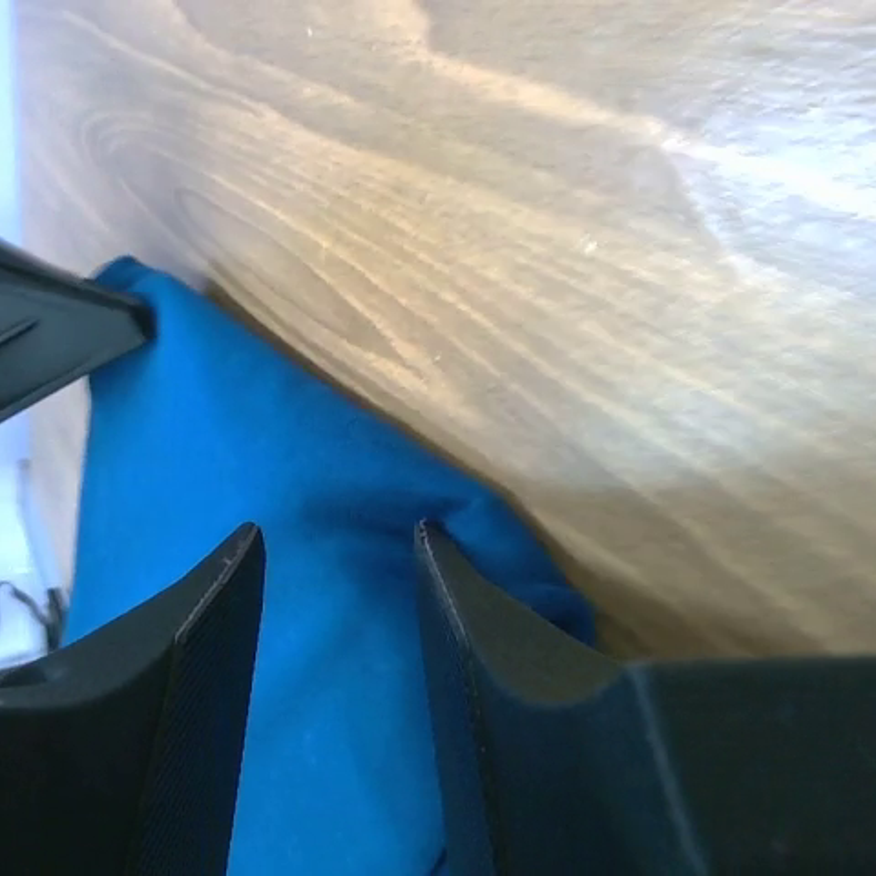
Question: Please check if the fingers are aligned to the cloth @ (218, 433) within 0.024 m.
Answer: No.

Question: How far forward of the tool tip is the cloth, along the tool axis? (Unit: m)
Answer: Roughly 0.052 m.

